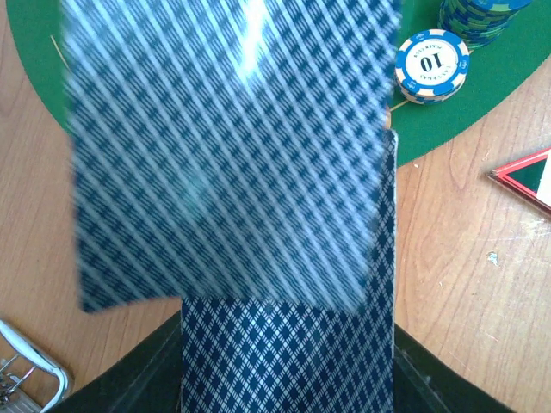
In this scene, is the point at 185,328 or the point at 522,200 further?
the point at 522,200

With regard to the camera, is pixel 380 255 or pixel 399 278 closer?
pixel 380 255

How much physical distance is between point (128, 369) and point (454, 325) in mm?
198

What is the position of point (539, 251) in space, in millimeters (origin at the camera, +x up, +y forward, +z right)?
(-26, 193, 155)

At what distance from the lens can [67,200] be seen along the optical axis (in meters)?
0.273

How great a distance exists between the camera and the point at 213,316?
8.0cm

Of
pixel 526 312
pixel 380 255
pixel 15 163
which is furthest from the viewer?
pixel 15 163

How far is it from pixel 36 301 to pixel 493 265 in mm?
334

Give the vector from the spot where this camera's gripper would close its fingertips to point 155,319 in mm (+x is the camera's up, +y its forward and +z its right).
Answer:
(-47, 150, -87)

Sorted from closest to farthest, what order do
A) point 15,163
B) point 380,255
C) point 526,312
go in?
point 380,255 < point 526,312 < point 15,163

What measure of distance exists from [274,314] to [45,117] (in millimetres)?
300

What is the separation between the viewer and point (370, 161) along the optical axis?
0.070 metres

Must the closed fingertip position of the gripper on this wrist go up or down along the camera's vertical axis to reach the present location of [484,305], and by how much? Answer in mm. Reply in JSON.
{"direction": "down", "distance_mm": 23}

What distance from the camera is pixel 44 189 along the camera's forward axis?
0.279 meters

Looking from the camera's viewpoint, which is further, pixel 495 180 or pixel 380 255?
pixel 495 180

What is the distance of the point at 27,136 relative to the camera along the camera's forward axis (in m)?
0.288

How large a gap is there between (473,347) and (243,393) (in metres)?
0.174

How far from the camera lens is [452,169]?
0.208 m

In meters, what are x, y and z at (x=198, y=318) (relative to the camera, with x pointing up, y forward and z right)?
(-0.027, 0.080, -0.018)

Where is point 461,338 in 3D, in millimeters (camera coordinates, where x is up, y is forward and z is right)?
(-78, 198, 112)

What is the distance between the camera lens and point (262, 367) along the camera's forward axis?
8.3cm

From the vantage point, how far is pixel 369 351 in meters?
0.072

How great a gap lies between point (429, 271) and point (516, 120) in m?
0.105

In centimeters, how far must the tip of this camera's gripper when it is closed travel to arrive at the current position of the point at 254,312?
1.7

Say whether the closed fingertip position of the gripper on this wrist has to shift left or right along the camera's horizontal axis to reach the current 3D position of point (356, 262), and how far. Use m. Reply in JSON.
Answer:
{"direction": "right", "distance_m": 0.017}

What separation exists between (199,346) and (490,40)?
23.6 cm

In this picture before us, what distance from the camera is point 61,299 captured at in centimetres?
26.5
